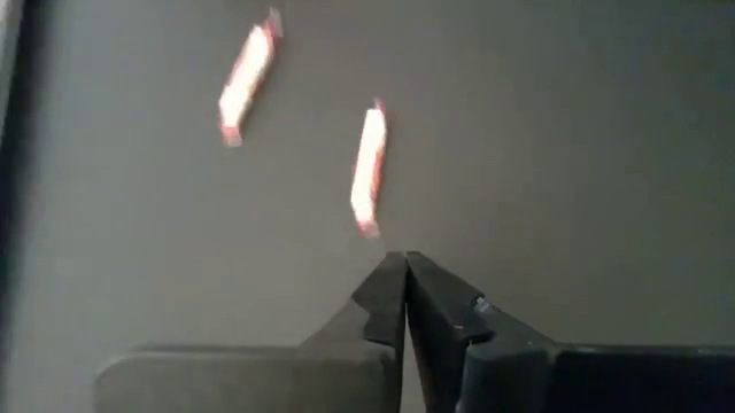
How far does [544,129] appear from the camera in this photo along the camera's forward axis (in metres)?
0.229

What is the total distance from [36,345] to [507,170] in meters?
0.361

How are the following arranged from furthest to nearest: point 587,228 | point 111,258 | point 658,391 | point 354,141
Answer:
1. point 111,258
2. point 354,141
3. point 587,228
4. point 658,391

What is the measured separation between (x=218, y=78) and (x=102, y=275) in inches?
6.68

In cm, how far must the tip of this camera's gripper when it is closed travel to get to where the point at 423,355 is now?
2.7

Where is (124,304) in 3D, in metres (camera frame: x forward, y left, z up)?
(0.267, 0.178, -0.069)

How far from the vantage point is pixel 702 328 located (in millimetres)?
202

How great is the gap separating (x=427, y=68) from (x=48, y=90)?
30.5cm

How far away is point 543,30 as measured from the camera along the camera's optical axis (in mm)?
235

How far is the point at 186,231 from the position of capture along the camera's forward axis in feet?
0.869

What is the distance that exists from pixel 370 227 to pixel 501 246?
82mm

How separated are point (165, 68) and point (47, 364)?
0.780ft

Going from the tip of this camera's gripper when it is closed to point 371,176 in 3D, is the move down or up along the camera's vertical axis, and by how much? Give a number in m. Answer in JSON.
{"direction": "up", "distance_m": 0.041}

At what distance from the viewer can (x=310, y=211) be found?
250mm

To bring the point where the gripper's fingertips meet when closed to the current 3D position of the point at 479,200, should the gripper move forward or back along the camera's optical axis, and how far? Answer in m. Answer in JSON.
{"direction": "forward", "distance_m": 0.122}

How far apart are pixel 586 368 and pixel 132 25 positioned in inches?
14.56

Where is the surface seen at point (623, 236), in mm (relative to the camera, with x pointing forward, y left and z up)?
(215, -147, -16)

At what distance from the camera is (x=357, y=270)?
24.0 centimetres

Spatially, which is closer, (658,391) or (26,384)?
(658,391)

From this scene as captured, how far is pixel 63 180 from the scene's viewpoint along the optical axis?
11.35 inches

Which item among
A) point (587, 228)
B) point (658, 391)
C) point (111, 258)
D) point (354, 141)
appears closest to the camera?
point (658, 391)

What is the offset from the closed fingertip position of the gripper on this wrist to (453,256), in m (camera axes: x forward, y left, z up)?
(0.121, -0.041, -0.010)

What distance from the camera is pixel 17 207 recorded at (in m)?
0.293

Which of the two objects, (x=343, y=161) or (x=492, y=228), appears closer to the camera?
(x=492, y=228)

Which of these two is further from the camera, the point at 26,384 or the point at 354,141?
the point at 26,384

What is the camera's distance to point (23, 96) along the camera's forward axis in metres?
0.304

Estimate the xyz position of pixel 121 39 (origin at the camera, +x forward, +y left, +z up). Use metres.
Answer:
(0.294, 0.199, 0.136)
